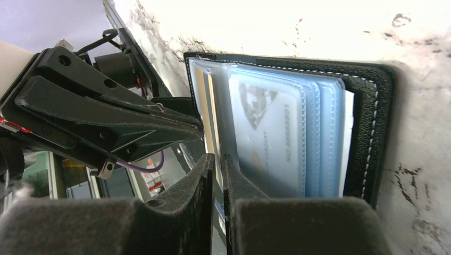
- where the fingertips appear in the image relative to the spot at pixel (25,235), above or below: Above.
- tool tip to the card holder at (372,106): 4 in.
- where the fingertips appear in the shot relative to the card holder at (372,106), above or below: Below.
